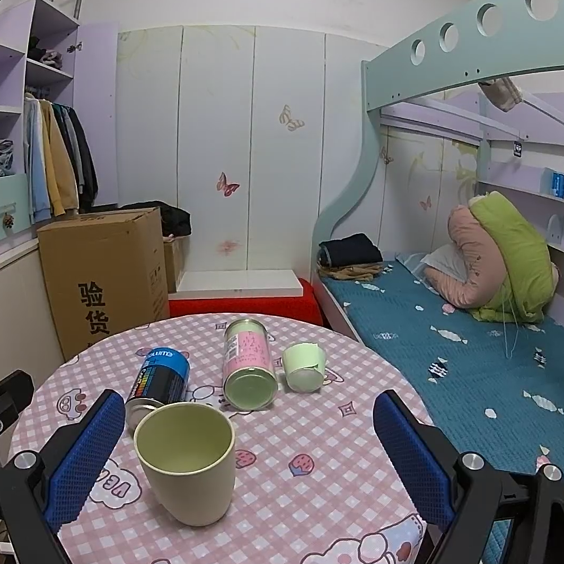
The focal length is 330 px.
Which image half, right or left, should the arm drop a lid in so it shares a side with the cardboard box @ 173,248?
1: left
2: right
1

Of the left or right border of the picture, which does the cardboard box @ 173,248 sit nearer to?
1: right
2: left
2

